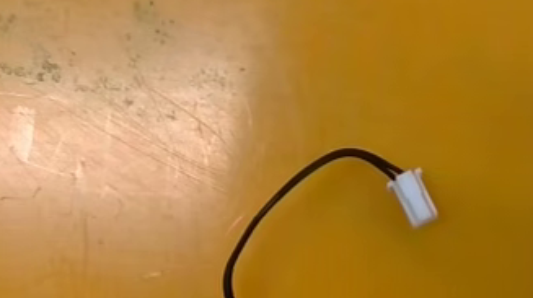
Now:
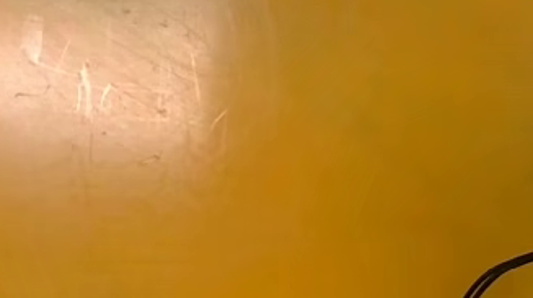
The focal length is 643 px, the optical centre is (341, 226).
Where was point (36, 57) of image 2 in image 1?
[26, 155]
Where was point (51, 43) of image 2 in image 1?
[43, 138]
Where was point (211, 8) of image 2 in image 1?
[226, 98]
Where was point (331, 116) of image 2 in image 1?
[368, 222]
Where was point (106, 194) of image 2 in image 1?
out of view
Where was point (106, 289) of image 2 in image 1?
out of view
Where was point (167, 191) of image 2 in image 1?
out of view
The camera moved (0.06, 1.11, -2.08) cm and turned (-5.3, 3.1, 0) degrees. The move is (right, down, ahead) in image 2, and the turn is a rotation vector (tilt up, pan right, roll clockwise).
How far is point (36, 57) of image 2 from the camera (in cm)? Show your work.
In image 1: (26, 155)
Lens distortion: small
With the camera's turn undone = (26, 155) rotated by (5.3, -3.1, 0) degrees = (-24, 91)
Parallax in x = -24 − 36 = -60 px
Pixels from centre = -24 − 341 = -365 px
Depth = (focal length × move right − pixels from centre × move ahead) ÷ parallax = (643 × 0.06 − (-365) × (-2.08)) ÷ (-60) = (38.58 − 759.2) ÷ (-60) = -720.62 ÷ (-60) = 12.0 cm
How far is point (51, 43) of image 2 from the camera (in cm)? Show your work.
In image 1: (43, 138)
Lens distortion: small
With the camera's turn undone = (43, 138) rotated by (5.3, -3.1, 0) degrees = (-6, 73)
Parallax in x = -6 − 51 = -57 px
Pixels from centre = -6 − 341 = -347 px
Depth = (focal length × move right − pixels from centre × move ahead) ÷ parallax = (643 × 0.06 − (-347) × (-2.08)) ÷ (-57) = (38.58 − 721.76) ÷ (-57) = -683.18 ÷ (-57) = 12.0 cm
